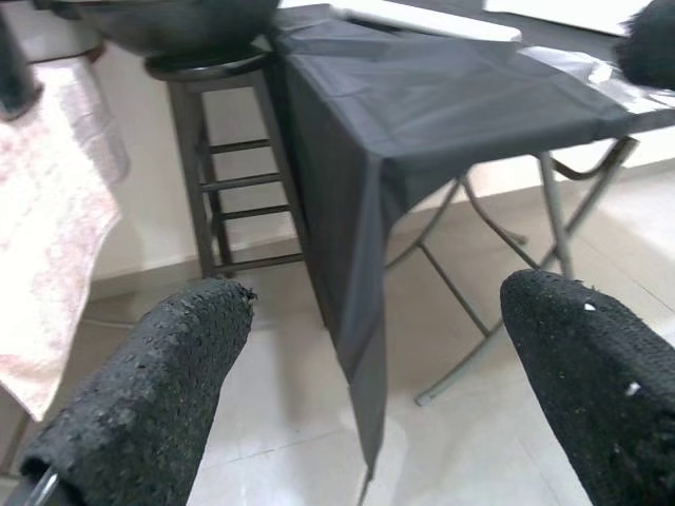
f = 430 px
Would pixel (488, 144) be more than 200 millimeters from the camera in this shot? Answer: yes
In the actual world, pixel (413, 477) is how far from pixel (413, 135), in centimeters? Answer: about 68.0 centimeters
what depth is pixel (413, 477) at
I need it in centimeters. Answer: about 79.0 centimeters
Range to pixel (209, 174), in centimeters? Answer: about 100.5 centimeters
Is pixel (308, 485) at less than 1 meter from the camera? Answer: yes
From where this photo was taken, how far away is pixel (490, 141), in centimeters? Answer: about 33.1 centimeters
